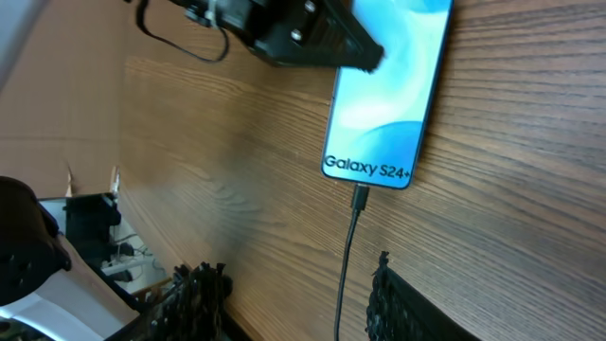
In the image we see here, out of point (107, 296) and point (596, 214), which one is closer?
point (596, 214)

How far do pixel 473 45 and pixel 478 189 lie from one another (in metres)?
0.114

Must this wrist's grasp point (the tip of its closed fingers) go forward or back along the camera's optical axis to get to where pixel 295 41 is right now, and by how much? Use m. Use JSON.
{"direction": "forward", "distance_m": 0.119}

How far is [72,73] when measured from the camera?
2.287 ft

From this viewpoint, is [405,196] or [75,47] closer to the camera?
[405,196]

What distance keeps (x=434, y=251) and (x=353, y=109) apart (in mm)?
144

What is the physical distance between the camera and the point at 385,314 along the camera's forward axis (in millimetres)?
82

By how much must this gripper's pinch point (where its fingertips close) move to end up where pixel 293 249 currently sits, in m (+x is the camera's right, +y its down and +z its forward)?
(-0.009, 0.067, 0.295)

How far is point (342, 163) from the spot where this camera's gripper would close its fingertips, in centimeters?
15.8

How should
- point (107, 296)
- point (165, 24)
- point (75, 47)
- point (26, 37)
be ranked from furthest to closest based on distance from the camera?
point (75, 47) > point (165, 24) > point (107, 296) > point (26, 37)

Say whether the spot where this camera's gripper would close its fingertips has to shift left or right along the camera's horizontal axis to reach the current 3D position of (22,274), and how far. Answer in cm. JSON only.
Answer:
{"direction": "left", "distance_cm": 21.1}

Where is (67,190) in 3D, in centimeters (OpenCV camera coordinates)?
(-58.6, 5.5, 76.8)

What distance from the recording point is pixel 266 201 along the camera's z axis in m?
0.420

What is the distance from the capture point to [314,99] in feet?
1.160

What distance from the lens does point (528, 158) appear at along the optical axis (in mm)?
221

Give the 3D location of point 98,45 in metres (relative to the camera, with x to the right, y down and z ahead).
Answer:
(-0.478, -0.290, 0.719)

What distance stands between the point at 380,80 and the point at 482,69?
8.1 centimetres

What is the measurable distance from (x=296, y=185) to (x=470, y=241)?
198 mm

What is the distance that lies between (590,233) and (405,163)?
125 mm

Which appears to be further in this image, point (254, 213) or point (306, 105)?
point (254, 213)

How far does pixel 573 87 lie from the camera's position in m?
0.203

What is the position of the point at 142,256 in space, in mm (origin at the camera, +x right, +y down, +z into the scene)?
(-1479, 819, 2865)

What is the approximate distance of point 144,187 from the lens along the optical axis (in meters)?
0.719

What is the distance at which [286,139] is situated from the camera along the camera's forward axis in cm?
38.8

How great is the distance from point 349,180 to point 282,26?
0.124m

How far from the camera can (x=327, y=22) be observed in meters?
0.214

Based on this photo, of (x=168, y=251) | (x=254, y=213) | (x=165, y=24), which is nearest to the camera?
(x=254, y=213)
